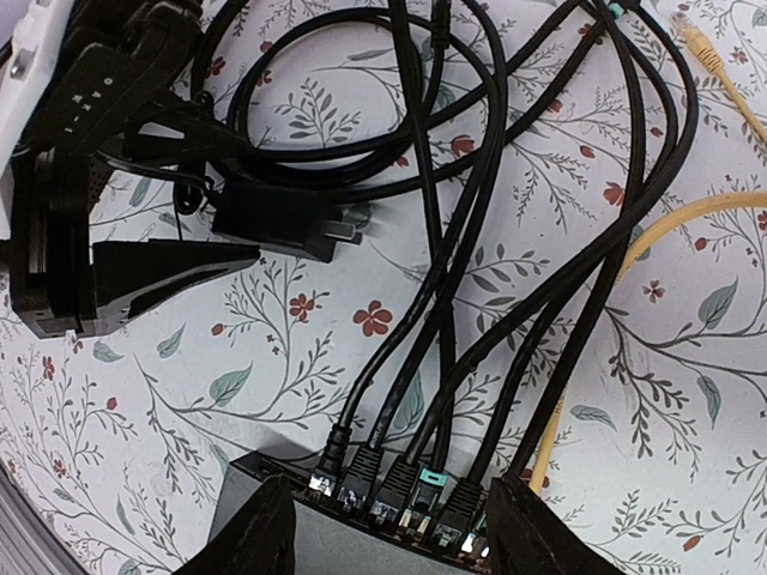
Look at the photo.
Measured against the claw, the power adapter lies left.
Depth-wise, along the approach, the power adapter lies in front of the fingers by 10.4 cm.
